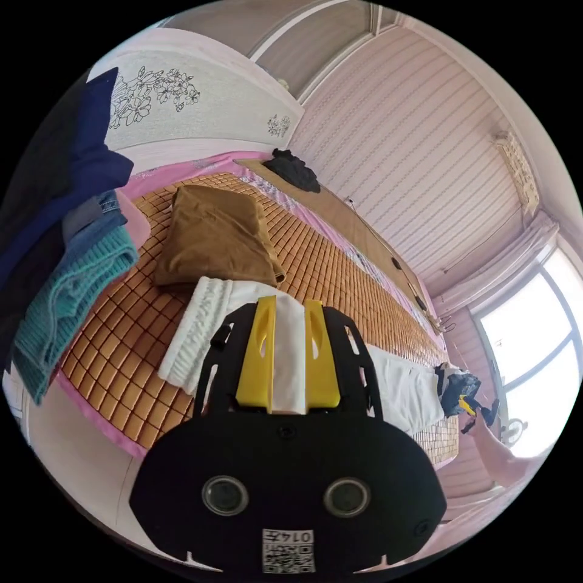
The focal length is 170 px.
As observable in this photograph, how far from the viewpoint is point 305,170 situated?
108.9 centimetres

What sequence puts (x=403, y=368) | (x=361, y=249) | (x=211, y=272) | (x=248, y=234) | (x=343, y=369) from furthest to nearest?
(x=361, y=249)
(x=403, y=368)
(x=248, y=234)
(x=211, y=272)
(x=343, y=369)

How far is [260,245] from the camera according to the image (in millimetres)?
370

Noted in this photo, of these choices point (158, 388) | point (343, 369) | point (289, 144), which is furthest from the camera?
point (289, 144)

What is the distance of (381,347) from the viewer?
1.733 ft

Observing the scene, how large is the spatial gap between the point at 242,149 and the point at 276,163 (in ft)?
0.805

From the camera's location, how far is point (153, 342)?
20.0 cm

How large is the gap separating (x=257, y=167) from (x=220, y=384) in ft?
3.569

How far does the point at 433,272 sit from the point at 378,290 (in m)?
1.658

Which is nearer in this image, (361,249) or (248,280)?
(248,280)

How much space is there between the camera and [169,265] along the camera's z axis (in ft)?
0.791

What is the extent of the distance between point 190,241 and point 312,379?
1.024 feet

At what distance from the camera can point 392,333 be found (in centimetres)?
62.0

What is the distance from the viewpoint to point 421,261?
65.00 inches

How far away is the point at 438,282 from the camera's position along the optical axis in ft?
5.607

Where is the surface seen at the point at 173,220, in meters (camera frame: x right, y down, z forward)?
(-0.246, -0.159, 0.281)

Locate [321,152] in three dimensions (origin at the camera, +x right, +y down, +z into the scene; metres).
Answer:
(0.262, -1.323, 1.225)

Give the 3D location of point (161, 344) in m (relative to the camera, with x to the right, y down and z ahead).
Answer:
(-0.198, 0.072, 0.207)

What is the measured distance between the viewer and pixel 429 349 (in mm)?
816

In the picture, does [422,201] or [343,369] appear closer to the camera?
[343,369]

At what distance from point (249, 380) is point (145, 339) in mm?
242

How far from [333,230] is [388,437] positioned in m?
0.913

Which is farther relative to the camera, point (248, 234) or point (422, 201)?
point (422, 201)
